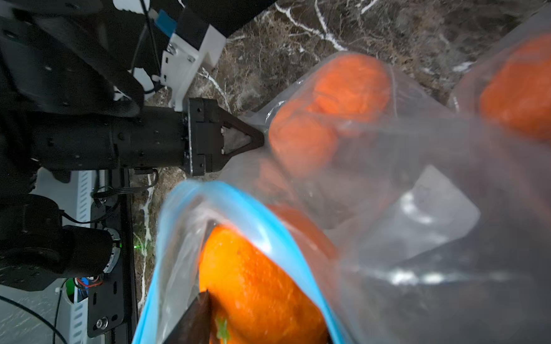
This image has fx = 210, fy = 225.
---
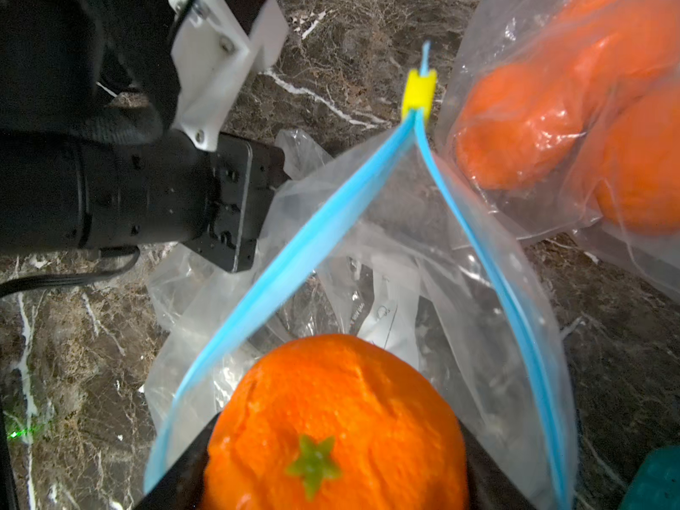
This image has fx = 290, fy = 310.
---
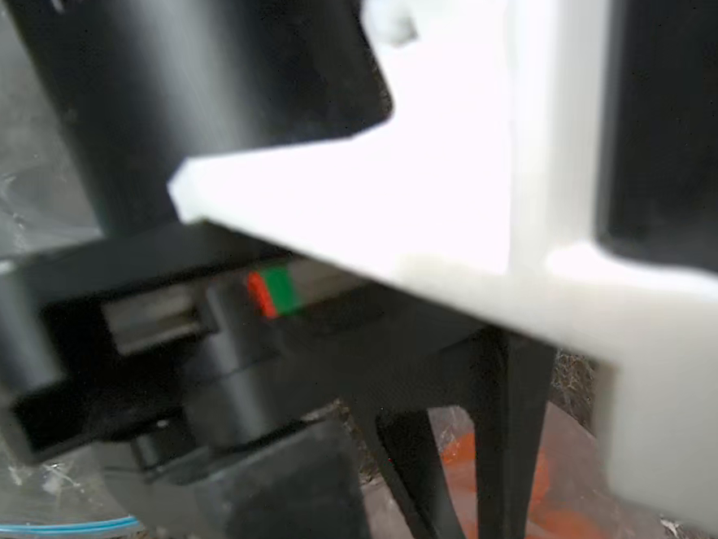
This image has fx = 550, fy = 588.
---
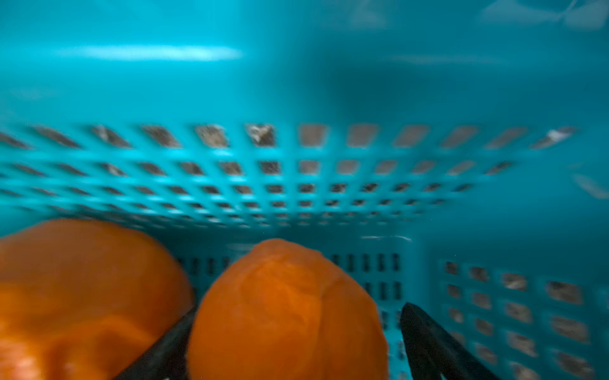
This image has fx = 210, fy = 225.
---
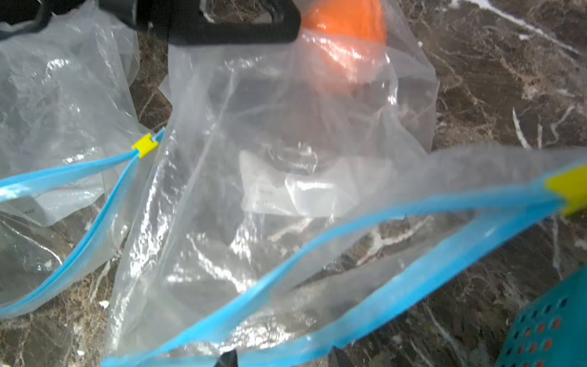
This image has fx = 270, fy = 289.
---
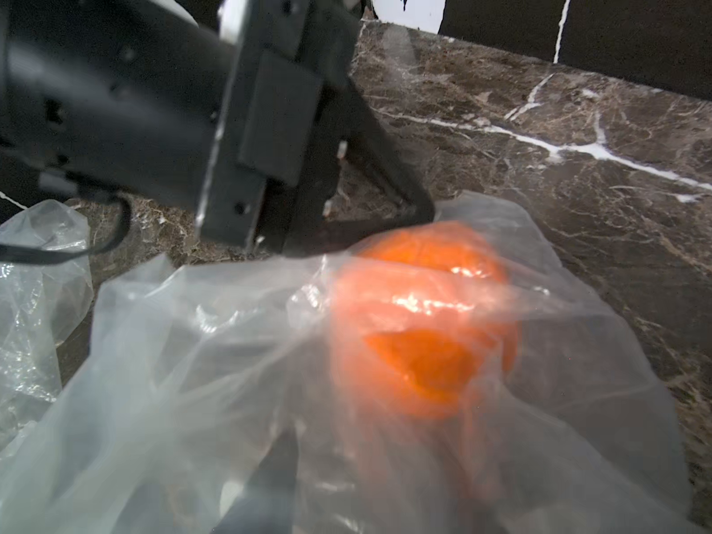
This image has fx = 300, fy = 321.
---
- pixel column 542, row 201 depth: 20.1 cm
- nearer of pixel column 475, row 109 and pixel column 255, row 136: Pixel column 255, row 136
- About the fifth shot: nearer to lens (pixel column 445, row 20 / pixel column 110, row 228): Pixel column 110, row 228
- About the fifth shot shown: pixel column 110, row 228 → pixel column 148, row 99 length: 15.4 cm
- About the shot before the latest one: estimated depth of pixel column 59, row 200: 22.8 cm
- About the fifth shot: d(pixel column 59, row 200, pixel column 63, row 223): 2.0 cm
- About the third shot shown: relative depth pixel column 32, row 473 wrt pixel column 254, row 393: 18.8 cm
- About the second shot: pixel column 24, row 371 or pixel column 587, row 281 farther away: Pixel column 24, row 371
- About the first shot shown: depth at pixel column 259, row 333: 7.1 cm
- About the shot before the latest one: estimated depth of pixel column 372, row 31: 22.6 cm
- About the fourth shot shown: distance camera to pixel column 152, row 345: 7.5 cm
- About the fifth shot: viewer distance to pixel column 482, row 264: 20.0 cm
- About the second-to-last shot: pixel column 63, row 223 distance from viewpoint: 23.0 cm
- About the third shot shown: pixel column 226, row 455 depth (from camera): 8.1 cm
